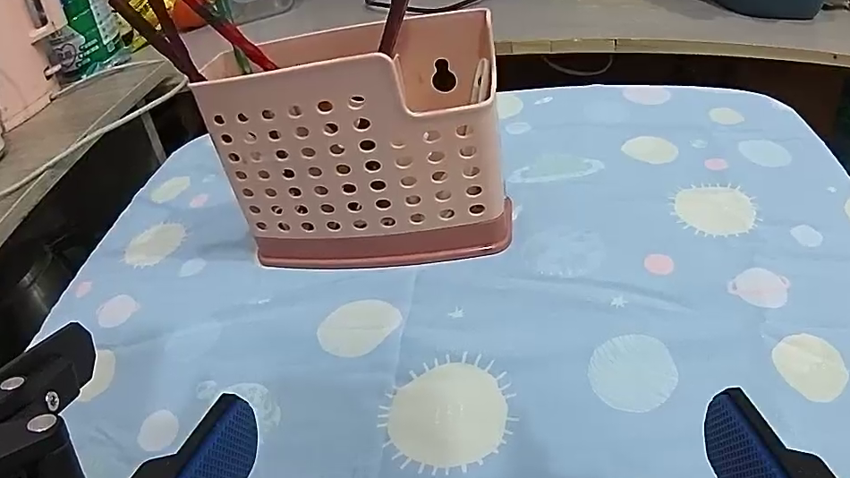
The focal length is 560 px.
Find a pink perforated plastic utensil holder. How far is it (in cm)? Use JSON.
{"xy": [355, 155], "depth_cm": 31.8}
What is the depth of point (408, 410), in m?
0.28
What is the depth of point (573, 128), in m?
0.48
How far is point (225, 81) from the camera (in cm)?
28.8
